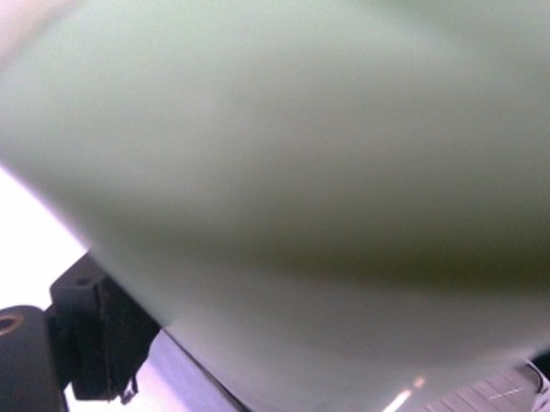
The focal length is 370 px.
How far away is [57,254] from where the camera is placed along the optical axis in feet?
0.92

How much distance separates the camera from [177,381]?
232mm

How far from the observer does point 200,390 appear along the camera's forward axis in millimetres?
229

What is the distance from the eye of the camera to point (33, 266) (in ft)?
0.90

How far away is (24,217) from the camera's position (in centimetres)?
29.7

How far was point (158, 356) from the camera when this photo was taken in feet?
0.79

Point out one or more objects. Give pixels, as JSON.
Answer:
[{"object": "green bottle", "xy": [341, 172]}]
